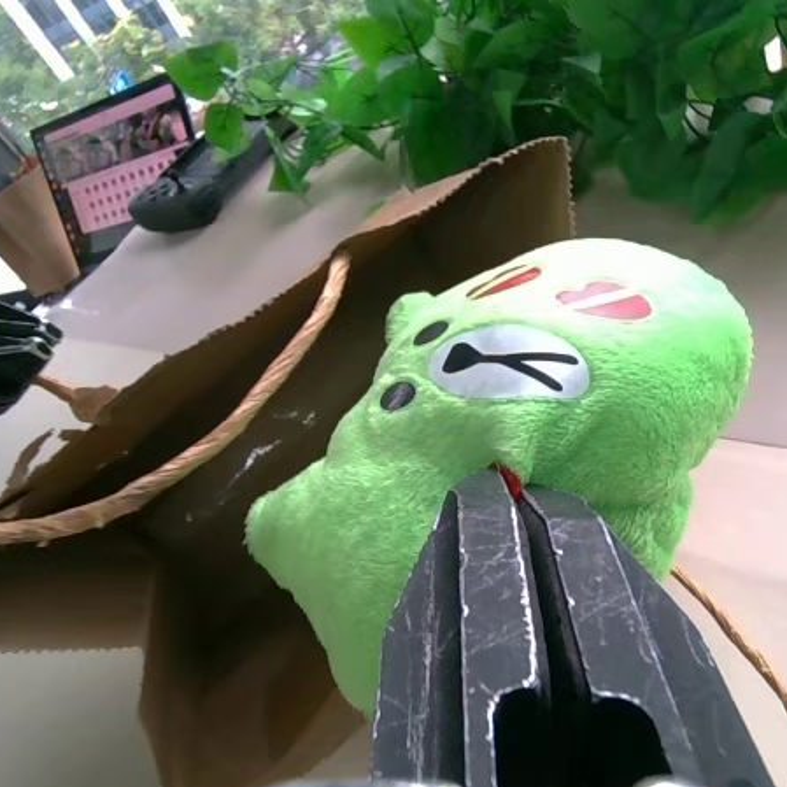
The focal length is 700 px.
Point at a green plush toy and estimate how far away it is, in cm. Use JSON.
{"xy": [582, 367], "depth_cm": 11.4}
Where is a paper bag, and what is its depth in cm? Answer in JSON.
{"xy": [18, 219], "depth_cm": 93.1}
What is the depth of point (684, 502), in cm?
13.2
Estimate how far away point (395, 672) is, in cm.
6.1
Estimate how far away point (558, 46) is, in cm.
37.3
